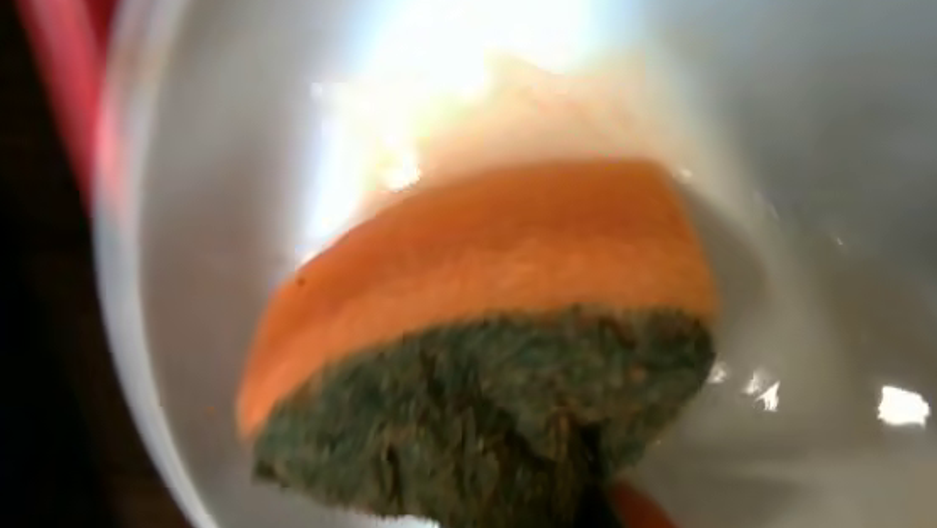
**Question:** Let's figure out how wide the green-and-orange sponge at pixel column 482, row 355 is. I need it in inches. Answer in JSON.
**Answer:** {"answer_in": 2.4}

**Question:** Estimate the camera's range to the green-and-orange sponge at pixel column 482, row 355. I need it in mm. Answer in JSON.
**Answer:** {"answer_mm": 70}

